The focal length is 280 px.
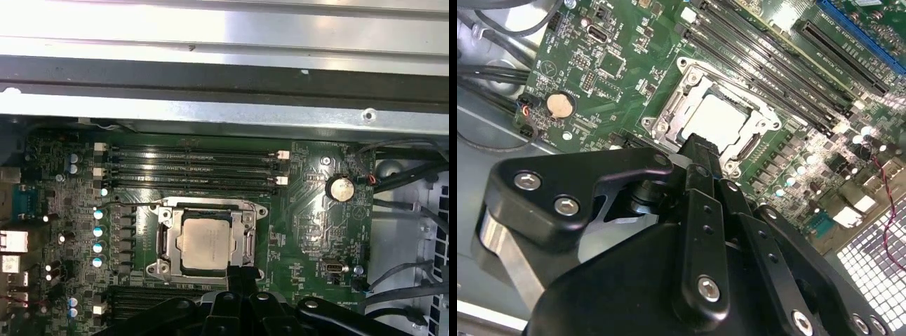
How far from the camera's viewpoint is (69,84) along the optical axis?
8.9cm

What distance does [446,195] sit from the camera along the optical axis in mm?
242

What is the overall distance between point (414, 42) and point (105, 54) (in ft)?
0.946

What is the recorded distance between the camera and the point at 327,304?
10.8 cm

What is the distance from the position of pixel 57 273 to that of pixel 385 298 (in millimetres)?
268

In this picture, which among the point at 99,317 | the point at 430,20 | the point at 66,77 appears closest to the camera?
the point at 66,77

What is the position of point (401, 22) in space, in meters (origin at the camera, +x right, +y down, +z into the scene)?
(0.166, -0.139, 0.255)

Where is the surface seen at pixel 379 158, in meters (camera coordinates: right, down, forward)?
(0.146, -0.013, 0.257)

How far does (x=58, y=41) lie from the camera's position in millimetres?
256

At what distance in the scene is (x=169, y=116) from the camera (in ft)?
0.297

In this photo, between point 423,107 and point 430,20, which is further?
point 430,20

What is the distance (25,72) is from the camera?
0.089 m

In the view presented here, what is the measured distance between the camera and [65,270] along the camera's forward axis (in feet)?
0.792

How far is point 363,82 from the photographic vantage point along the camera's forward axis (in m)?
0.089

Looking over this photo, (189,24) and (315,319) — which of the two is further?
(189,24)

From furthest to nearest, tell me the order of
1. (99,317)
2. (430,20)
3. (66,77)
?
(430,20), (99,317), (66,77)

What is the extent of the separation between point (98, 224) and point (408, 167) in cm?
28.7

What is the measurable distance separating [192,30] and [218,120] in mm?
206

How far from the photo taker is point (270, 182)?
237 millimetres

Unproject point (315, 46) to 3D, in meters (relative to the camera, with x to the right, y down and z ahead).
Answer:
(0.086, -0.118, 0.259)

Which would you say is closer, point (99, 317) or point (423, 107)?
point (423, 107)

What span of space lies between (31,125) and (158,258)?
142 millimetres

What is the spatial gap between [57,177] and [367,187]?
27.2 cm
